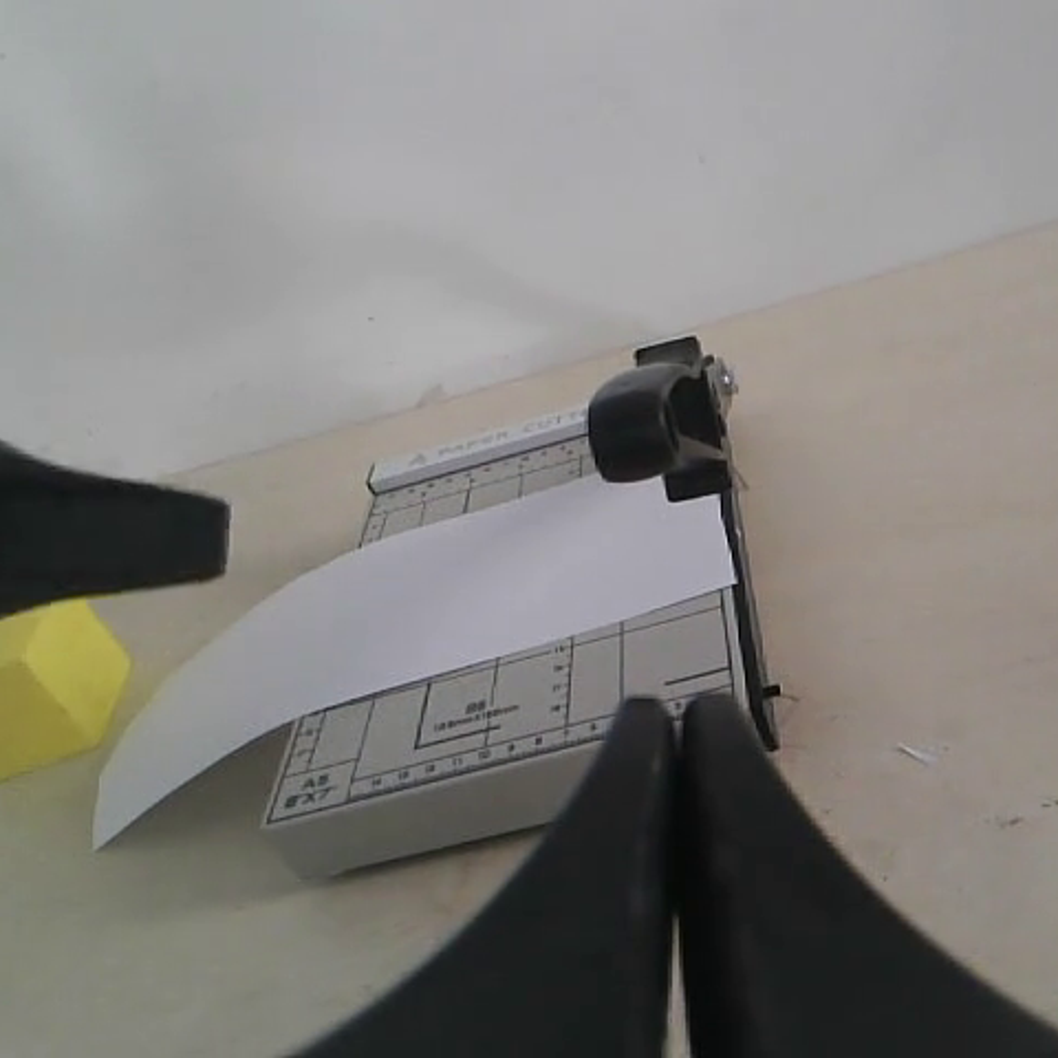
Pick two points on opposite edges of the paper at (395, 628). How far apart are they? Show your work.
Actual span ~ 29.8 cm
Edge pixels: (119, 743), (709, 498)
Span in pixels = sqrt((709 - 119)**2 + (743 - 498)**2) = 639 px
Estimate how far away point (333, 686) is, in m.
0.435
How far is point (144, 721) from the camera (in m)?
0.512
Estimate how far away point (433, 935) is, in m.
0.371
